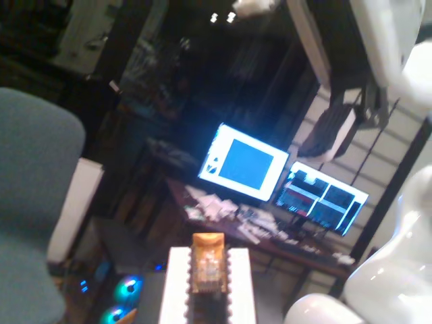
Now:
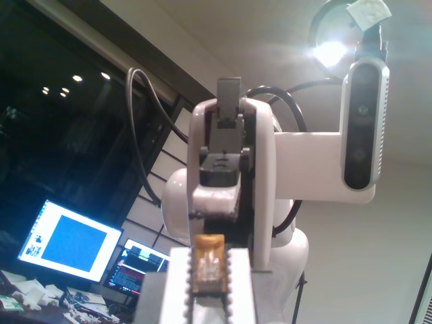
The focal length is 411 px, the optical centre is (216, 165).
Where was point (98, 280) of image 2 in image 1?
[266, 199]
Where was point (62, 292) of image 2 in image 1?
[237, 207]
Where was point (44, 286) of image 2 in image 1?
[222, 201]
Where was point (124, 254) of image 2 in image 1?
[290, 177]
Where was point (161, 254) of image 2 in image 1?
[327, 179]
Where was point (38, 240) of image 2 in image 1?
[215, 160]
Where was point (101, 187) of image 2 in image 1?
[267, 112]
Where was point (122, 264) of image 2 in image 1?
[288, 186]
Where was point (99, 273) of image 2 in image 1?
[268, 192]
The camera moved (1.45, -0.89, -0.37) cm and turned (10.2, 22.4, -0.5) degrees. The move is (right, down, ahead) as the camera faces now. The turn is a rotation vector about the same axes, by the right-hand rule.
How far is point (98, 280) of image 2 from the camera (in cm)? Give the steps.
In image 1: (266, 199)
Lens distortion: small
Corrected for the turn = (266, 199) rotated by (-10.2, -22.4, 0.5) degrees = (100, 278)
Parallax in x = 100 - 98 = 2 px, too small to triangulate
Depth: about 217.4 cm
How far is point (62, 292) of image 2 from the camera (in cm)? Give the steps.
In image 1: (237, 207)
Lens distortion: small
Corrected for the turn = (237, 207) rotated by (-10.2, -22.4, 0.5) degrees = (67, 289)
Parallax in x = 67 - 62 = 5 px, too small to triangulate
Depth: about 204.2 cm
